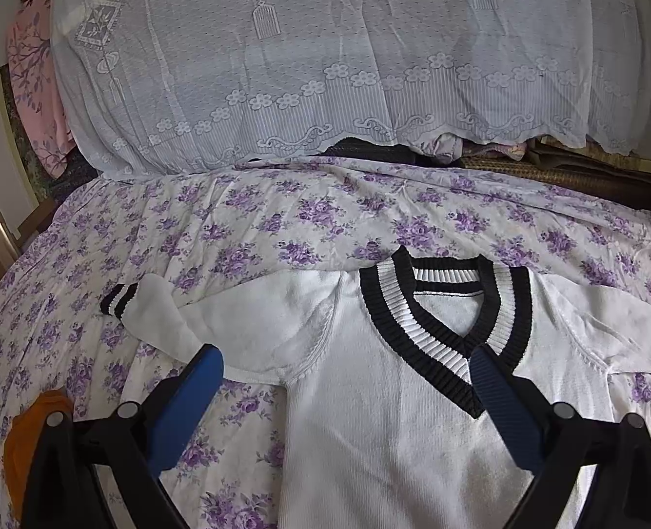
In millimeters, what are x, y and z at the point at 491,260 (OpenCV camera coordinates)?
(234, -6, 377)

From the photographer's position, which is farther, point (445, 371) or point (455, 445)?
point (445, 371)

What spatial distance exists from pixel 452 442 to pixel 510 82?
62.2cm

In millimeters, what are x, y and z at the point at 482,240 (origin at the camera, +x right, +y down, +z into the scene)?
(236, -36, 407)

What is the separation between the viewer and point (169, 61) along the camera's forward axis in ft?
1.701

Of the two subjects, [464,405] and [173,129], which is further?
[173,129]

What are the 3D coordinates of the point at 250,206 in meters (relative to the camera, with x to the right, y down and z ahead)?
(-0.132, -0.101, 0.508)

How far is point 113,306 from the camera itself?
36.1 centimetres

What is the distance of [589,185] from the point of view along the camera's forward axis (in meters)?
0.487

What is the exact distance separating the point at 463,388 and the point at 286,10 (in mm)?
705

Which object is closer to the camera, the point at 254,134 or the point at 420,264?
the point at 420,264

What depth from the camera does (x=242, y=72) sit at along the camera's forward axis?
0.545 meters

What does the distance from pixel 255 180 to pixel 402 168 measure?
0.285 m

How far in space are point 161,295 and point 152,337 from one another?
0.190 ft

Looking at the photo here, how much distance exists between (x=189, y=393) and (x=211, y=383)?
0.014 m

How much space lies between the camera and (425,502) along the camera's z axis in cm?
17.4

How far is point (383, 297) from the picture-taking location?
0.350 m

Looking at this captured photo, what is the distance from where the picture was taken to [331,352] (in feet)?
0.985

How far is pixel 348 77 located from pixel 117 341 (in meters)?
0.628

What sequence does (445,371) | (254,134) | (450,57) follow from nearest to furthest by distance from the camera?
(445,371)
(450,57)
(254,134)

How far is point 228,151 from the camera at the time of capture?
2.220 feet

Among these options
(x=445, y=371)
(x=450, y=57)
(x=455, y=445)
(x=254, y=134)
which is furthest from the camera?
(x=254, y=134)

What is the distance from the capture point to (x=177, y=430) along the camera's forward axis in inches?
2.77
